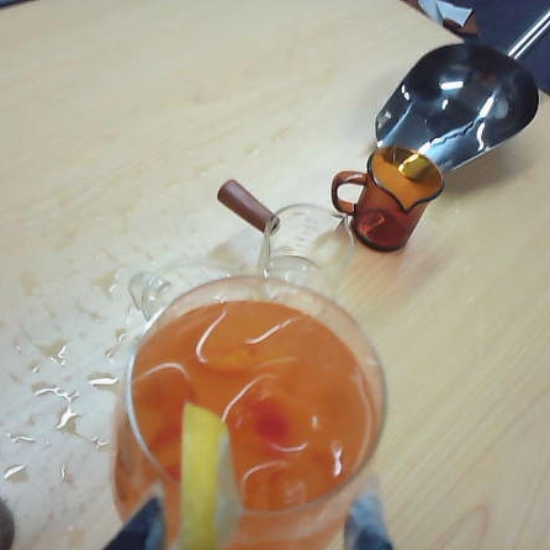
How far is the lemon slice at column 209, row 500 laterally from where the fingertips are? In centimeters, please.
0.9 cm left.
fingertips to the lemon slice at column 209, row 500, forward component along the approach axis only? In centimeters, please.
0.6 cm.
